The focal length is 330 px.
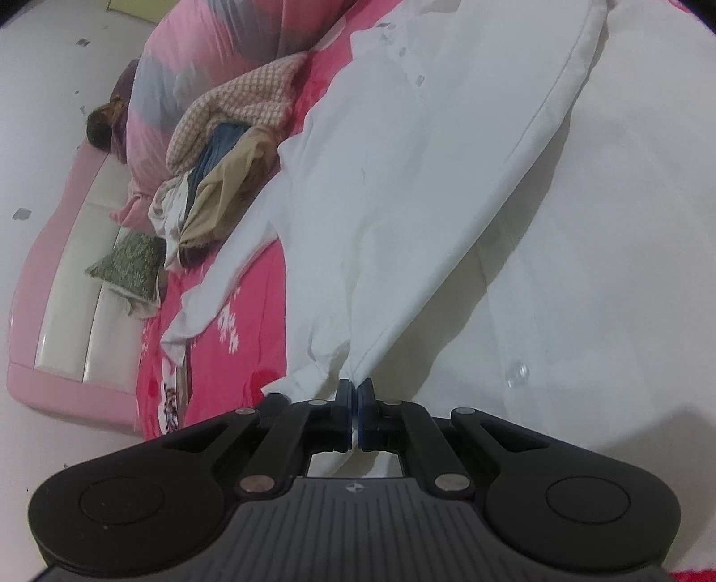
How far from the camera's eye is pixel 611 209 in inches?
4.52

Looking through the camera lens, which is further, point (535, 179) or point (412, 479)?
point (535, 179)

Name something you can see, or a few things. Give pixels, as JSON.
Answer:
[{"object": "clear button", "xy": [514, 371]}]

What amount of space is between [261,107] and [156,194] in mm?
377

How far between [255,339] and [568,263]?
0.971ft

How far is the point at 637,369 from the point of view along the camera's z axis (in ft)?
0.31

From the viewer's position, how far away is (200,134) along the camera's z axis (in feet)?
1.48

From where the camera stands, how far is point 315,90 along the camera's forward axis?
17.80 inches

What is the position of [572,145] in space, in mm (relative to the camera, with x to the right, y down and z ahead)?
(113, -84, 133)

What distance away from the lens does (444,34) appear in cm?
23.0

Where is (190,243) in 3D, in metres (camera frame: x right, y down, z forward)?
(-0.270, -0.106, 0.498)

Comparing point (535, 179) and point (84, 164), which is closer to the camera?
point (535, 179)

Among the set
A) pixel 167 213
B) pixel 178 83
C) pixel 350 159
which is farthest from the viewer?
pixel 167 213

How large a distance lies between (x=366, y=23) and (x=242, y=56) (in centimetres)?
25.1

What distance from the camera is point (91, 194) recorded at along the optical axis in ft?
3.02

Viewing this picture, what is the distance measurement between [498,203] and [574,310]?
62 millimetres

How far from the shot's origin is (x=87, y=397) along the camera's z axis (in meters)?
0.79

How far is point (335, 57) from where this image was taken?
0.43 meters
